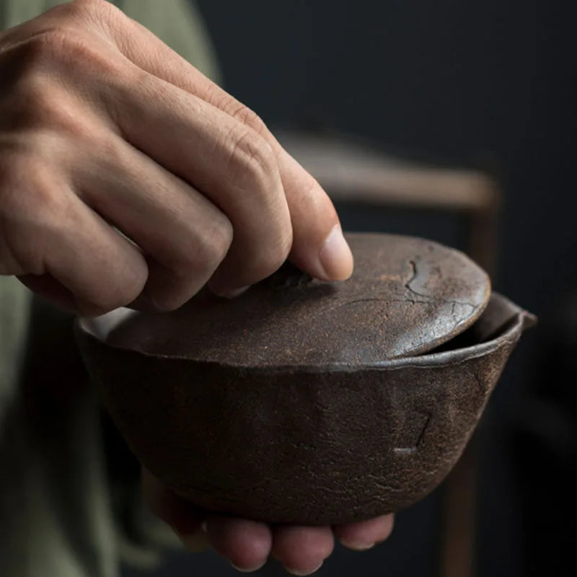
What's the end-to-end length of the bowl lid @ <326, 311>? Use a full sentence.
End to end, the bowl lid @ <326, 311> spans about 9.7 centimeters.
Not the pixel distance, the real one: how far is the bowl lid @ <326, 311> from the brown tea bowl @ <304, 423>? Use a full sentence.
A straight line from the bowl lid @ <326, 311> to the brown tea bowl @ <304, 423> would be 3.6 centimeters long.
